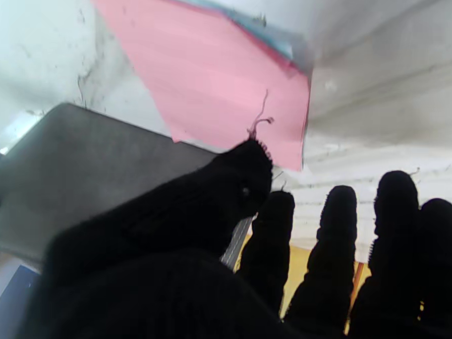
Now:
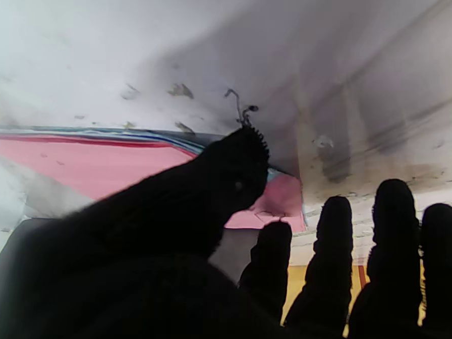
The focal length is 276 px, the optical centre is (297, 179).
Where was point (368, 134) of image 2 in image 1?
[358, 88]
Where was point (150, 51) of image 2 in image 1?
out of view
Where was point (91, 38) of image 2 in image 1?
out of view
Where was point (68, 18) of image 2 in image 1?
out of view
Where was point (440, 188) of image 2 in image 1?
[396, 157]
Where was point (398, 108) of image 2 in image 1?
[379, 72]
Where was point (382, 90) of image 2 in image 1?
[372, 56]
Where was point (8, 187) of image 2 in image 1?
[80, 64]
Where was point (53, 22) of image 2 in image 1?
out of view
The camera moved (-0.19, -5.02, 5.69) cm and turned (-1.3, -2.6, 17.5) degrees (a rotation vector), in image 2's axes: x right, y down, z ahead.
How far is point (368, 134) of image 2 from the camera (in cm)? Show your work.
Match in image 1: (358, 88)
Lens distortion: small
With the camera's turn undone = (358, 88) rotated by (1.3, 2.6, -17.5) degrees = (340, 64)
Disparity in y = 64 - 134 = -70 px
Pixels from centre = 64 - 179 = -115 px
Depth = (focal length * move down - pixels from centre * move ahead) / disparity = (276 * (-5.02) - (-115) * 5.69) / (-70) = (-1385.52 - (-654.35)) / (-70) = -731.17 / (-70) = 10.4 cm
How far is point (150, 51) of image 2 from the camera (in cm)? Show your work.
Match in image 1: out of view, so can't triangulate
Depth by eye ≈ 7.3 cm
